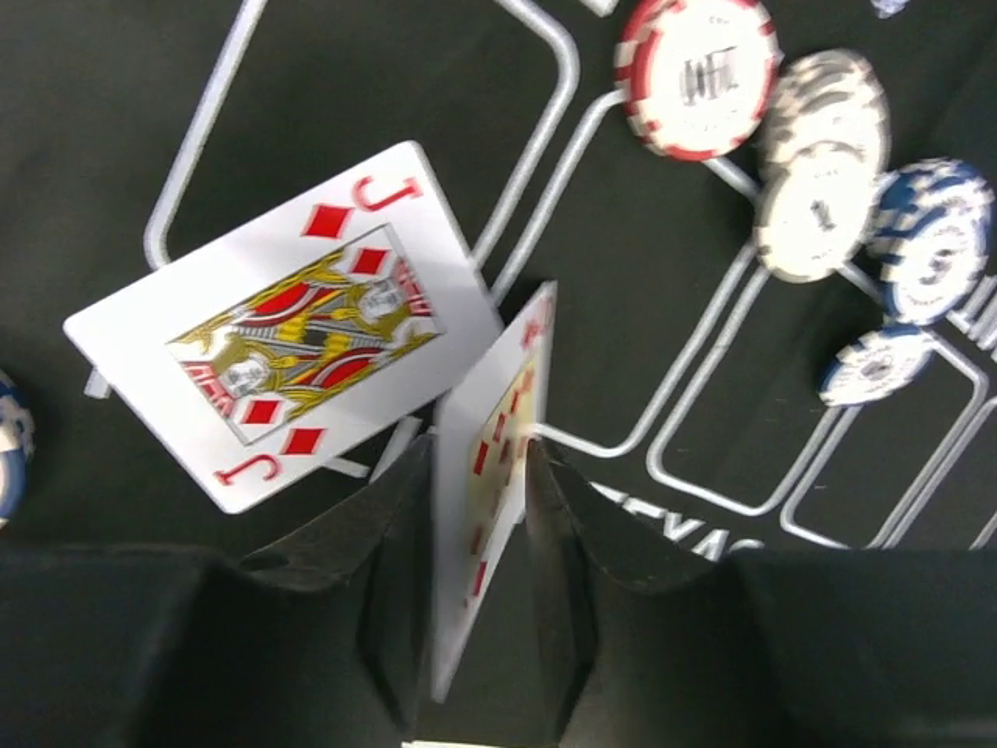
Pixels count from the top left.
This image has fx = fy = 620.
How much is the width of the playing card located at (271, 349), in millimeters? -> 62
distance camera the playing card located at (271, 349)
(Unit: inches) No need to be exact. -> 6
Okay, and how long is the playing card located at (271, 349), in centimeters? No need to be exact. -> 9
